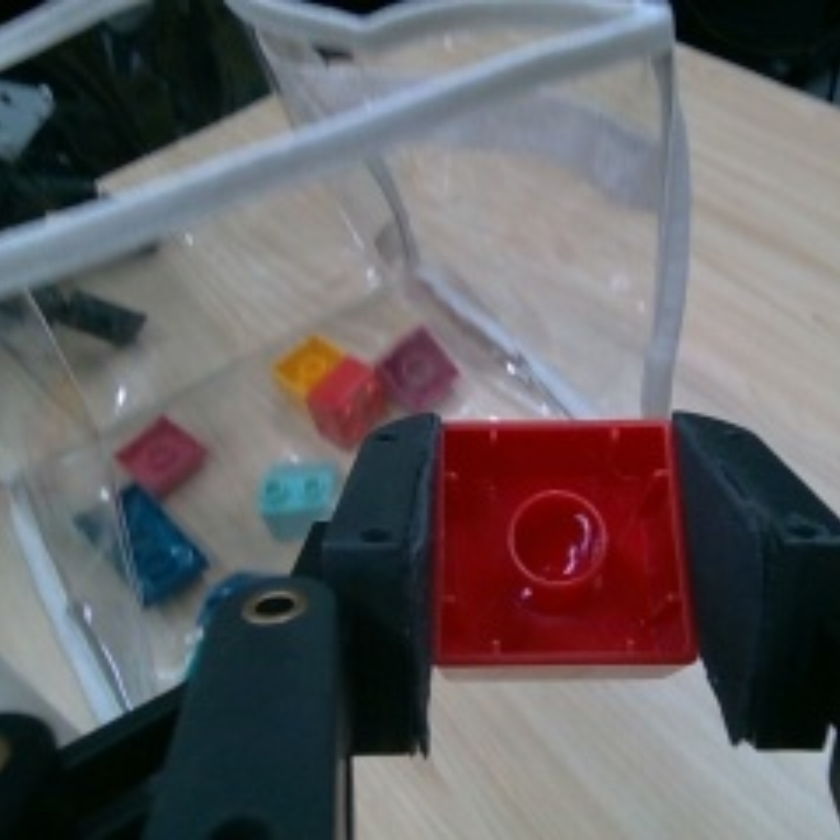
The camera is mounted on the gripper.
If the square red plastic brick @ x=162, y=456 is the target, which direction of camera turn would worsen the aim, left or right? right
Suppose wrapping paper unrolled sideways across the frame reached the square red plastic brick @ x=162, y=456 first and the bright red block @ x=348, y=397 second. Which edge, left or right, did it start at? left
